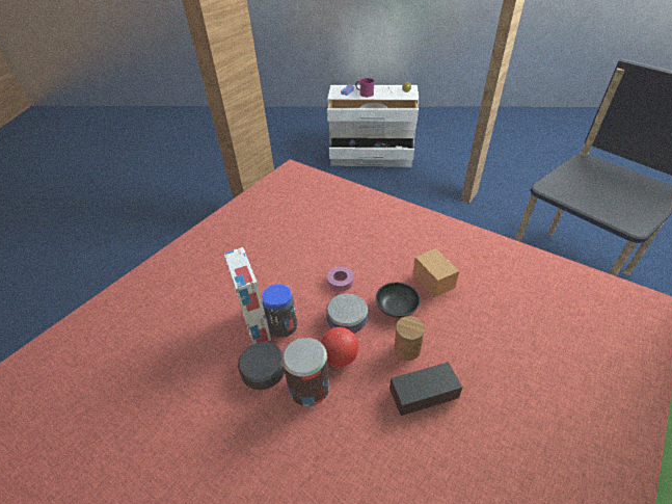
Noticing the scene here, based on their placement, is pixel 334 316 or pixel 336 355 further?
pixel 334 316

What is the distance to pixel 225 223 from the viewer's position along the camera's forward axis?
1.110m

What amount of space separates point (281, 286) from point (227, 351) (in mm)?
172

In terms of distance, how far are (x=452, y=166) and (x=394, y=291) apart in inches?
76.41

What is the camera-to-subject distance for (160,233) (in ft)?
7.413

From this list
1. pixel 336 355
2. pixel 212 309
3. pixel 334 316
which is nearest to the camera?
pixel 336 355

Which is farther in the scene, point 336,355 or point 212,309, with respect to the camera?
point 212,309

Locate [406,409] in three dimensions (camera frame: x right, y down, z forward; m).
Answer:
(0.120, 0.269, 0.696)

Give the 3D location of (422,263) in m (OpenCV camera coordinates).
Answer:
(0.187, 0.026, 0.897)

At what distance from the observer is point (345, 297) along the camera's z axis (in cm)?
86.1

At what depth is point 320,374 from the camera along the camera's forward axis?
26.36 inches

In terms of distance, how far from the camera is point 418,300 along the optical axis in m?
0.867

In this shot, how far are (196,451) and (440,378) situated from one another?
427 mm

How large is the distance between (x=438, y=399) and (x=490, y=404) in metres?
0.095

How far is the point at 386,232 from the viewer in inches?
41.79

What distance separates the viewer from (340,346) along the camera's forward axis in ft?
2.428

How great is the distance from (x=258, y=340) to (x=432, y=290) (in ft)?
1.252

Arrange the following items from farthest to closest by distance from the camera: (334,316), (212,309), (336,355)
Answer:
(212,309)
(334,316)
(336,355)

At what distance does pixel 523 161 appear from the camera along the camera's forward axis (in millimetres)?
2651

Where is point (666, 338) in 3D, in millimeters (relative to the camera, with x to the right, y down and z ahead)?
(643, 169, 801)

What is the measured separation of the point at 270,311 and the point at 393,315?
246 mm

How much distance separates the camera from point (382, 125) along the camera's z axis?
246.0 centimetres
